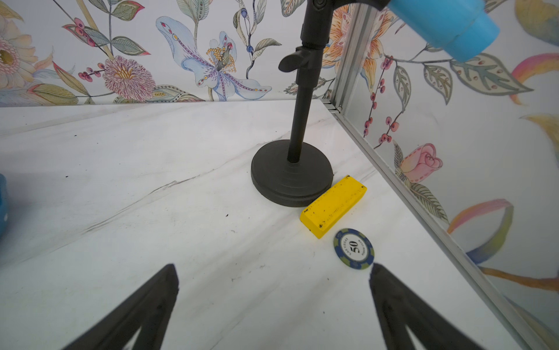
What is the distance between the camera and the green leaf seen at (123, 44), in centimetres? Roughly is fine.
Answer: 36 centimetres
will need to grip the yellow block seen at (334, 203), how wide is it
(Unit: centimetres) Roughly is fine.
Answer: 3 centimetres
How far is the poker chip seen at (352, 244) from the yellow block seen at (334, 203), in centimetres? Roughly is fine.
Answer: 4 centimetres
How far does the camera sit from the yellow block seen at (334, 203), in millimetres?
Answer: 226 millimetres
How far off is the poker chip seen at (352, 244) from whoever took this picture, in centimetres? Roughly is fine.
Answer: 21 centimetres
